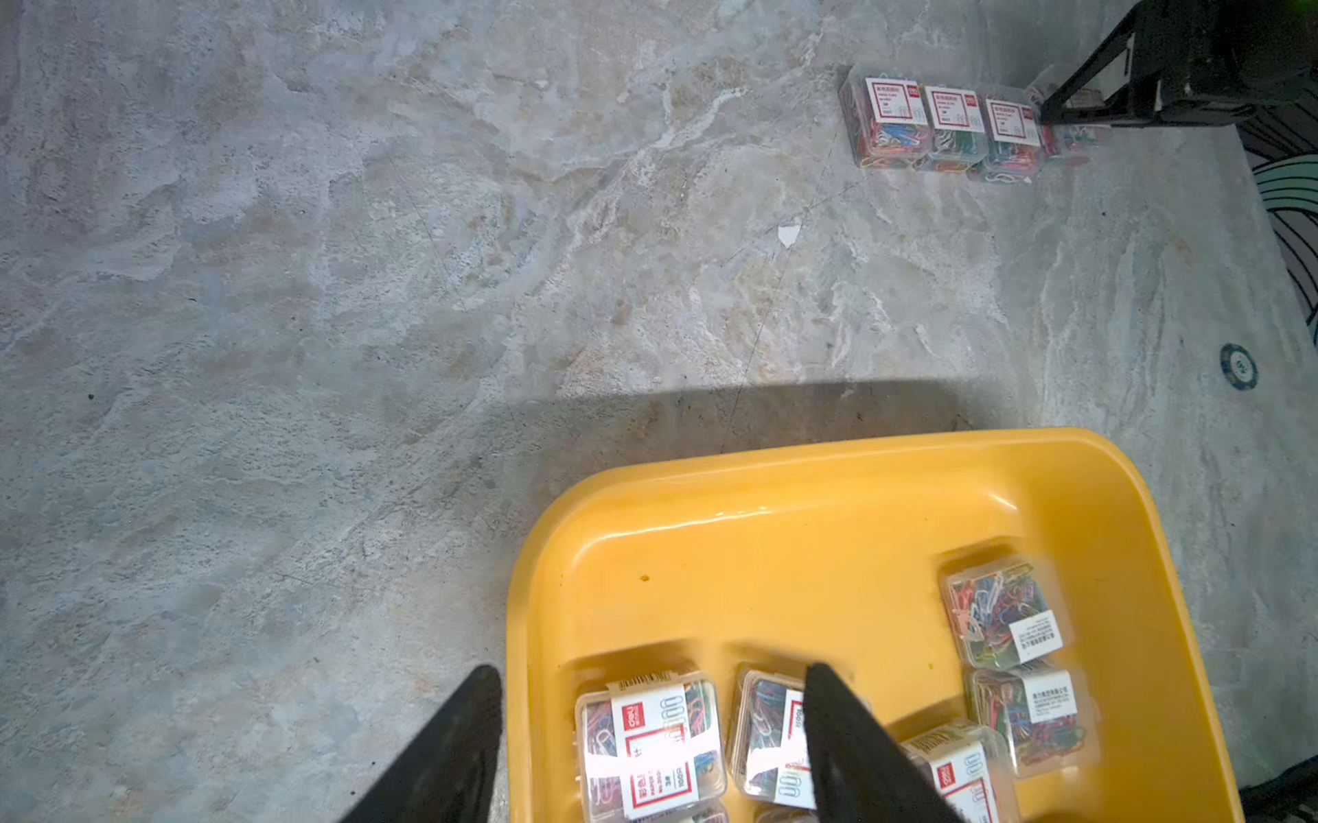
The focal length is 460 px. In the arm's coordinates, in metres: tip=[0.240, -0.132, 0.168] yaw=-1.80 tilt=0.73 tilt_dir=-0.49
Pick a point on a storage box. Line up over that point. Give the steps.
Storage box: at (785, 500)
Where the gripper would land: (583, 594)
Gap right in the picture: about 0.117 m
Gap up in the picture: about 0.047 m
Picture right, in the arm's axes = (cos(yaw), sin(yaw)) = (cos(-1.80), sin(-1.80)) = (-0.227, -0.974)
Picture up, in the arm's axes = (-sin(yaw), cos(yaw)) = (0.974, -0.227)
Move = gap right * picture right + gap up * picture up = 0.117 * (-0.227, -0.974) + 0.047 * (0.974, -0.227) = (0.019, -0.125) m
Target = tip + move = (0.240, -0.132) + (0.019, -0.125) = (0.259, -0.257) m
Length of the move = sqrt(0.019^2 + (-0.125)^2) = 0.126 m
Lined up before the move (within 0.02 m)? 0.126 >= 0.02, so no
